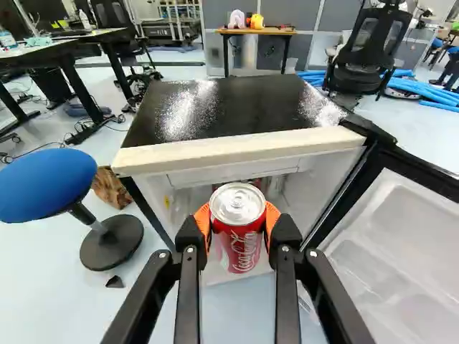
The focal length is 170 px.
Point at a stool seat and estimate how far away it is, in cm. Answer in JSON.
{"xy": [48, 179], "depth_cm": 52.7}
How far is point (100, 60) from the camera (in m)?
4.078
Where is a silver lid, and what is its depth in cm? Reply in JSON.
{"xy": [238, 203], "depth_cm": 17.1}
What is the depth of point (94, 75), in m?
3.228
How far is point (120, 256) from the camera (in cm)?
83.6
